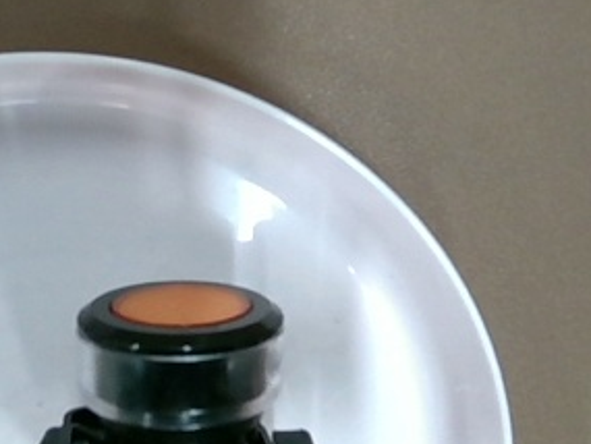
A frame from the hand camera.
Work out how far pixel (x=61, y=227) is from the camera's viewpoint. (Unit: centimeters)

15.7

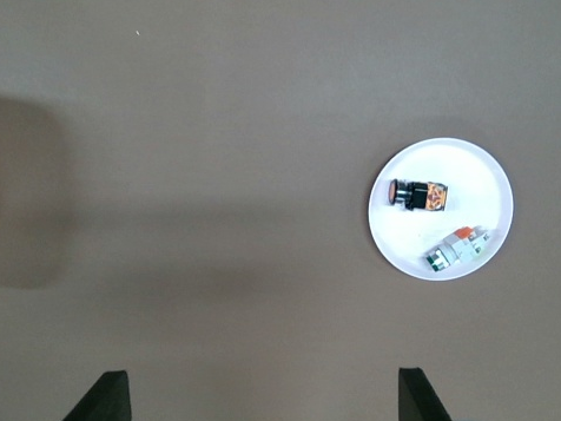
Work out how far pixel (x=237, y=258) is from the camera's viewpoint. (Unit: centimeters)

62.1

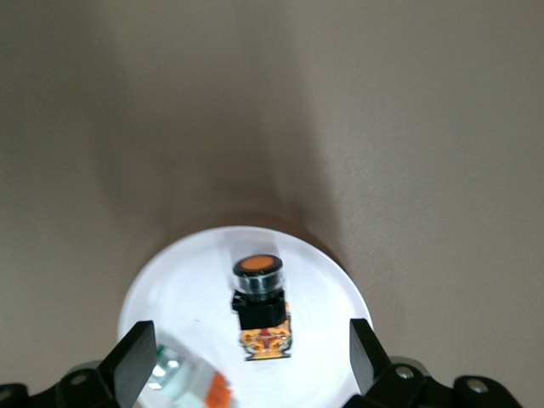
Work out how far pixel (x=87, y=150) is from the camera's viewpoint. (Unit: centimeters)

23.9

